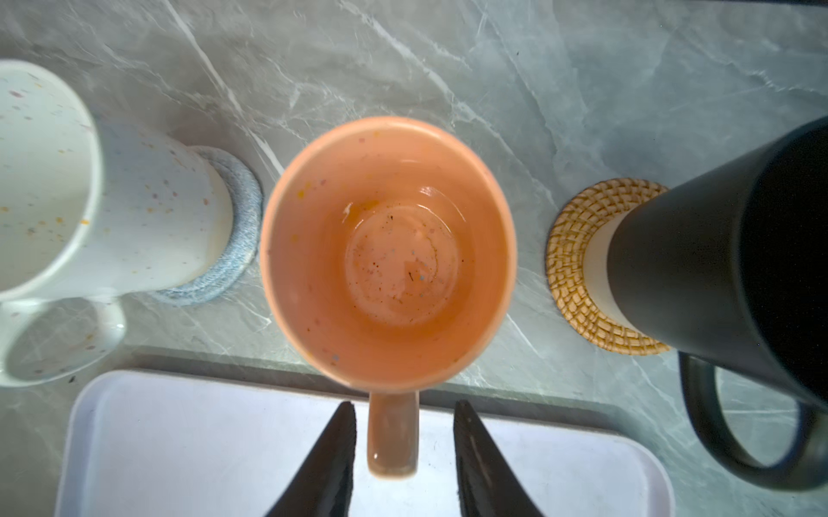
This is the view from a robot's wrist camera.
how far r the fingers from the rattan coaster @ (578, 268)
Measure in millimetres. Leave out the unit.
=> 154
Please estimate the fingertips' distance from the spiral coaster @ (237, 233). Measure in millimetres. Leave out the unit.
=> 172
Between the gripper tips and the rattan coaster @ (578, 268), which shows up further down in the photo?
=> the gripper tips
